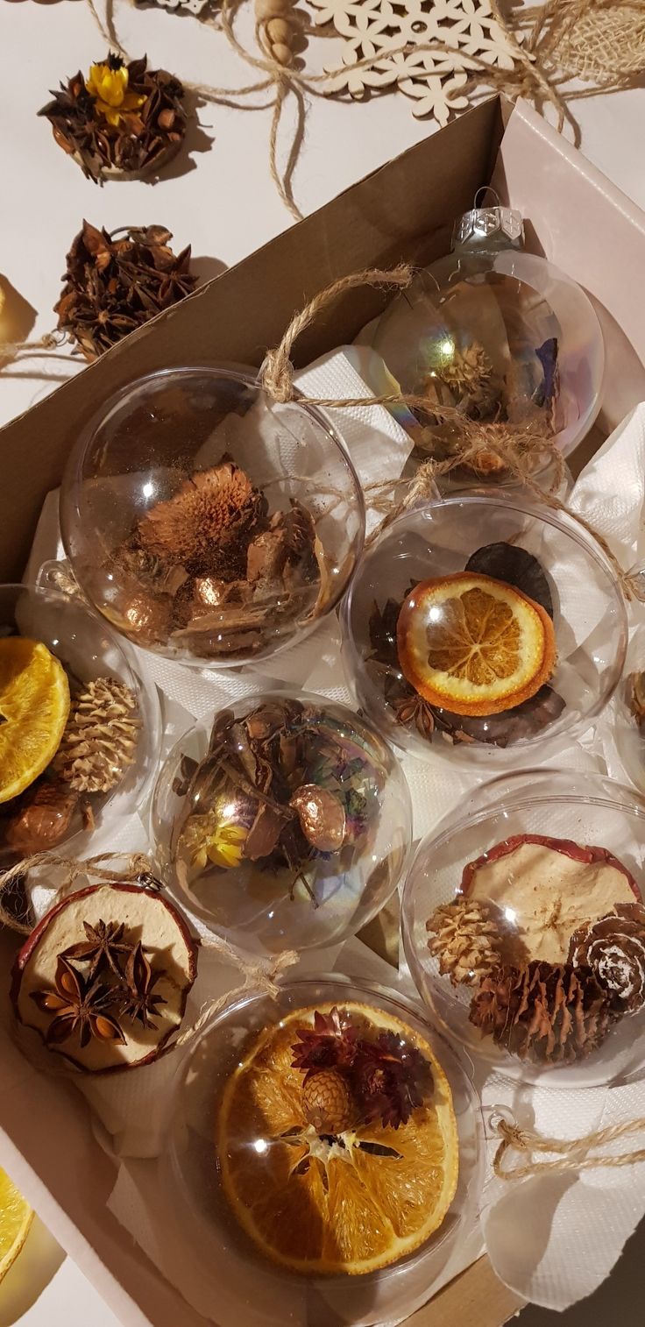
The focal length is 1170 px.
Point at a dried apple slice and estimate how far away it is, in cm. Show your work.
Location: (106, 977)
Edge pixels: (56, 1053), (159, 895)
Apparent size = sqrt((159 - 56)^2 + (1053 - 895)^2) = 189 px
Real size: about 5.4 cm
Depth = focal length * real size / apparent size = 1170 * 5.4 / 189 = 33.4 cm
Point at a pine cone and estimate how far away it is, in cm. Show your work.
Location: (543, 1011)
Edge pixels: (471, 1004), (612, 1019)
Apparent size = sqrt((612 - 471)^2 + (1019 - 1004)^2) = 142 px
Real size: about 3.5 cm
Depth = focal length * real size / apparent size = 1170 * 3.5 / 142 = 28.8 cm
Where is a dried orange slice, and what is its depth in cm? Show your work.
Location: (325, 1174)
Edge pixels: (227, 1084), (428, 1233)
Apparent size = sqrt((428 - 227)^2 + (1233 - 1084)^2) = 250 px
Real size: about 6.5 cm
Depth = focal length * real size / apparent size = 1170 * 6.5 / 250 = 30.4 cm
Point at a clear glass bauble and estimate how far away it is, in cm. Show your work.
Location: (210, 516)
Edge pixels: (82, 431), (337, 601)
Apparent size = sqrt((337 - 82)^2 + (601 - 431)^2) = 306 px
Real size: about 8.1 cm
Depth = focal length * real size / apparent size = 1170 * 8.1 / 306 = 31.0 cm
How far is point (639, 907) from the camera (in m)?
0.295
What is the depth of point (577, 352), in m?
0.366
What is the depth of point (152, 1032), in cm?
33.4
